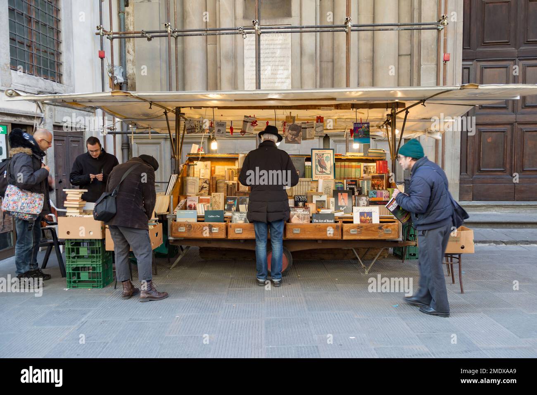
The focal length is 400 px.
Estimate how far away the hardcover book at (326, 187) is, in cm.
616.8
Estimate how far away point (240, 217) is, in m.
5.71
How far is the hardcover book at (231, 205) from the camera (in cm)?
603.1
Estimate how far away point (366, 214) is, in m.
5.62
